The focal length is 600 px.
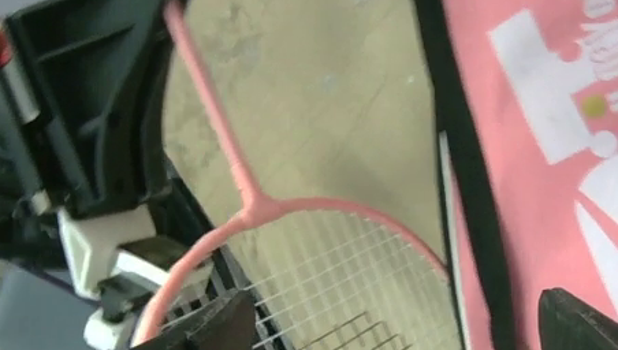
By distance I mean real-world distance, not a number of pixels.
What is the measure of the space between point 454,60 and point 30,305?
733mm

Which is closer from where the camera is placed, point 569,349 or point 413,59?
point 569,349

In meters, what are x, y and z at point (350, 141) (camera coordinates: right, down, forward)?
(0.033, -0.025, 0.455)

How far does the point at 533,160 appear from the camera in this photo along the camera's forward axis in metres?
0.304

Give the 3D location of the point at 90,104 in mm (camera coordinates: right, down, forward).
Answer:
(-104, -33, 314)

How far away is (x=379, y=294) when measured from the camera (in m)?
0.415

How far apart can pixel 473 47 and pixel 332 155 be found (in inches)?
6.32

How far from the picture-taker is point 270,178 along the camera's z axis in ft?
1.705

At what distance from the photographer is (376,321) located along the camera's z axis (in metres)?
0.413

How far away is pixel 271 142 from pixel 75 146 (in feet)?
0.756

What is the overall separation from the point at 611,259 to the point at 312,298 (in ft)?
0.820

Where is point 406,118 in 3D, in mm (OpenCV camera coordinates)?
(69, -39, 416)

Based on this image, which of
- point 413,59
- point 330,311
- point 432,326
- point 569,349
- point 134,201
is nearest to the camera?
point 569,349

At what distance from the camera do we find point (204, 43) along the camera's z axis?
2.036ft

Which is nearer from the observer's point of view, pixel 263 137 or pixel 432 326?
pixel 432 326

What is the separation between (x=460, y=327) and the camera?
0.318 metres

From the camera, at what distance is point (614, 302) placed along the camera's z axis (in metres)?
0.266

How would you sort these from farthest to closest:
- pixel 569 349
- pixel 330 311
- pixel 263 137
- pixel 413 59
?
pixel 263 137
pixel 330 311
pixel 413 59
pixel 569 349

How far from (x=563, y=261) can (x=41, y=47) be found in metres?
0.279

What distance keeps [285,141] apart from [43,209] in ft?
0.774

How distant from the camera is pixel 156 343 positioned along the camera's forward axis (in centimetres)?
10.8

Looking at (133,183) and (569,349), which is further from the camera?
(133,183)

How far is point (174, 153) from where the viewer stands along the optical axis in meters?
0.641
